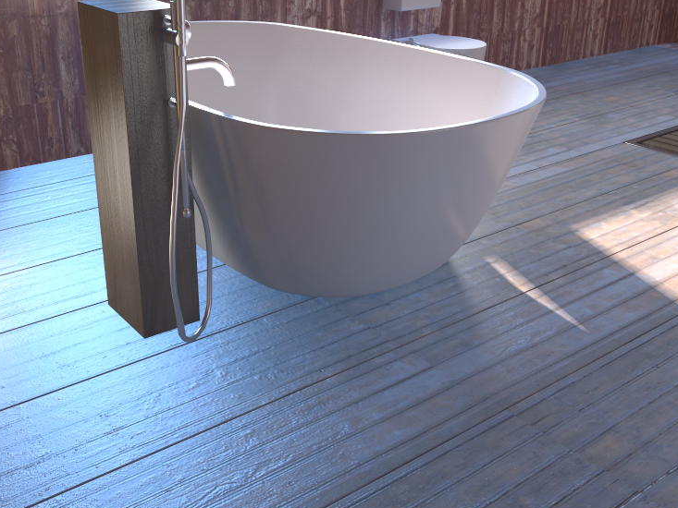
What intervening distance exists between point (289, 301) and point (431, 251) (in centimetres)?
48

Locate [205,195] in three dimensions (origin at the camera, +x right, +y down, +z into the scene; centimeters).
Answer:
(-42, -19, 259)

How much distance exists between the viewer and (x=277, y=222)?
7.89 feet

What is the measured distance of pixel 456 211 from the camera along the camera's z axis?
2.50m

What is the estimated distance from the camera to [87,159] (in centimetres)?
393

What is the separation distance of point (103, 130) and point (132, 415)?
803 mm

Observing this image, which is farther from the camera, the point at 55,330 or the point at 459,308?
the point at 459,308

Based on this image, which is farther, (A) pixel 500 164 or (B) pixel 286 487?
(A) pixel 500 164

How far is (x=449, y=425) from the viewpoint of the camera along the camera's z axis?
82.7 inches

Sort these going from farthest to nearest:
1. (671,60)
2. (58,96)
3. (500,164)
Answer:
(671,60), (58,96), (500,164)

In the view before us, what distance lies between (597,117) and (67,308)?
3337 mm

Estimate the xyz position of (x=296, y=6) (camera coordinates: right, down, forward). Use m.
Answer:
(-0.24, -1.37, 4.49)

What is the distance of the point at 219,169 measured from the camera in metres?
2.44

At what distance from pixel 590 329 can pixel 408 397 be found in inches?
27.6

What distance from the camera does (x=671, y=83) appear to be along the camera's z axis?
18.3ft

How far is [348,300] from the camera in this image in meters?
2.68

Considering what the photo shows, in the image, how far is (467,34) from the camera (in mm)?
5405

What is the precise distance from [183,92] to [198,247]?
3.24 ft

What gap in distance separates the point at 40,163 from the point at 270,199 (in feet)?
6.52

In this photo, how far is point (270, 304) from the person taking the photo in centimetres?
265

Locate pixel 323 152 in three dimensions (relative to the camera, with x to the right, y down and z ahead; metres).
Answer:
(-0.04, -0.27, 2.19)

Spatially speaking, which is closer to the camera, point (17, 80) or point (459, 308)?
point (459, 308)

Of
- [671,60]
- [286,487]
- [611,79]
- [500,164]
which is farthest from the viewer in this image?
[671,60]
